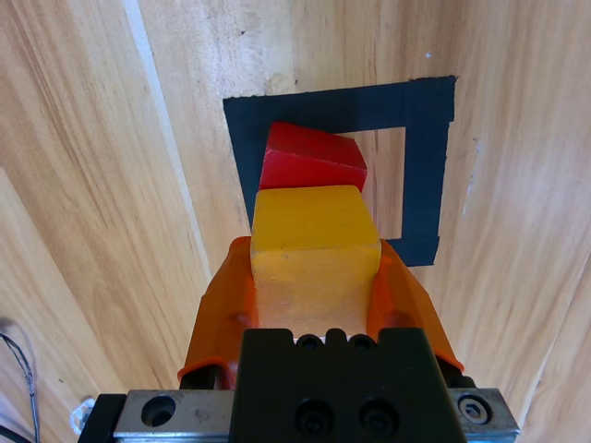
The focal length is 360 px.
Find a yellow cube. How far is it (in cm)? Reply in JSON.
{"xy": [315, 246], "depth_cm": 11.4}
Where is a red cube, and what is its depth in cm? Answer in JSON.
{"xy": [305, 157], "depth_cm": 13.6}
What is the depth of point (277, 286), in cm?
12.1
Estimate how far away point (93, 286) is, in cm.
22.2
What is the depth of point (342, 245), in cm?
11.5
